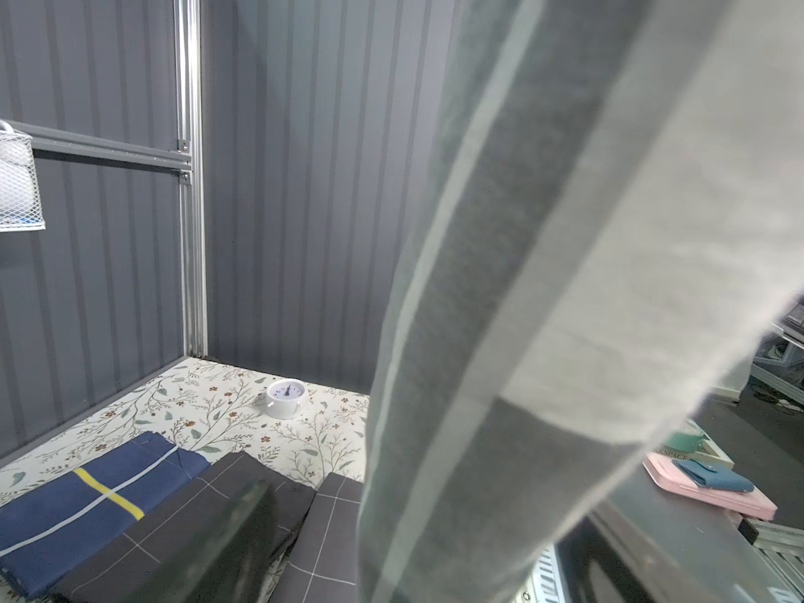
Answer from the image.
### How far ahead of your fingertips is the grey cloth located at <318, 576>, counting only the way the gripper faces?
Estimated 6.4 inches.

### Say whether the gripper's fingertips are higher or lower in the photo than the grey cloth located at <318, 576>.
In the photo, the gripper's fingertips appear higher than the grey cloth located at <318, 576>.

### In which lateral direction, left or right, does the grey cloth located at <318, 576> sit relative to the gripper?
I'd say left.

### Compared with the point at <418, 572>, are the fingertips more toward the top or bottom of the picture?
The fingertips are nearer the top of the picture than the point at <418, 572>.

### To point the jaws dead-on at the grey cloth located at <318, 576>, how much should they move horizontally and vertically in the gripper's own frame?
It's 4.4 inches to the left and 14.9 inches down.

